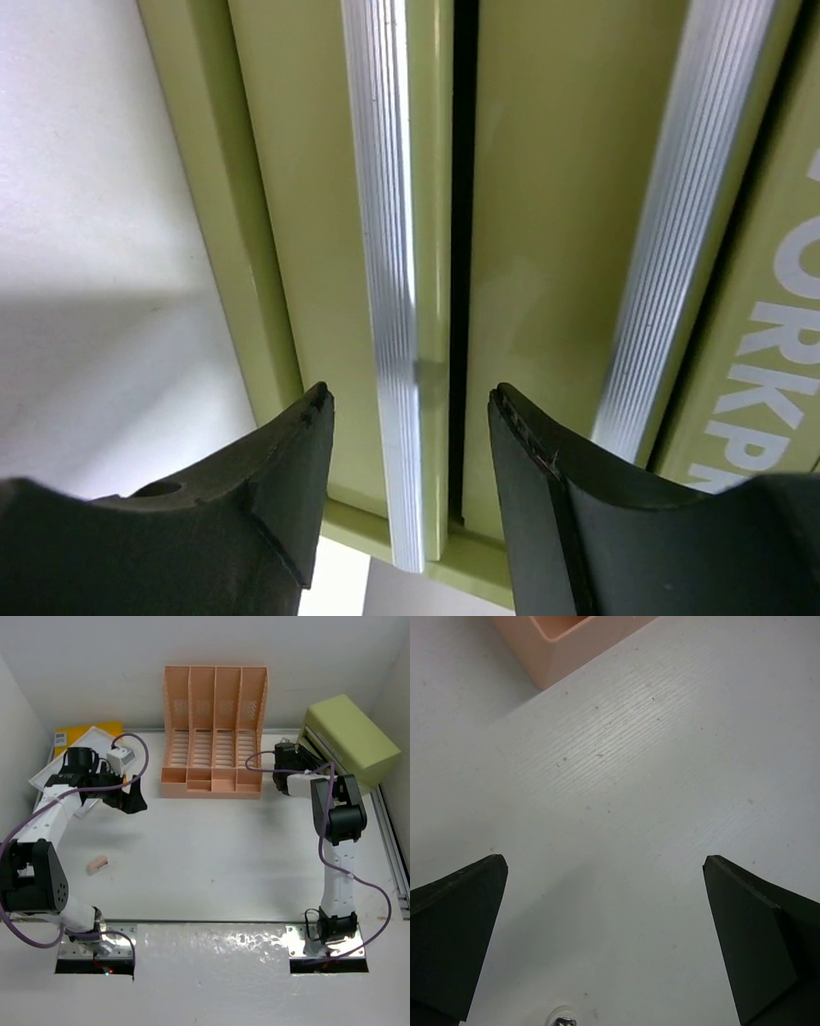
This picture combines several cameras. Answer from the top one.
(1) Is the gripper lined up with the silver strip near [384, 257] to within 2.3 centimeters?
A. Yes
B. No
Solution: B
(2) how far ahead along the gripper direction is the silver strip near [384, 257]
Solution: 11 millimeters
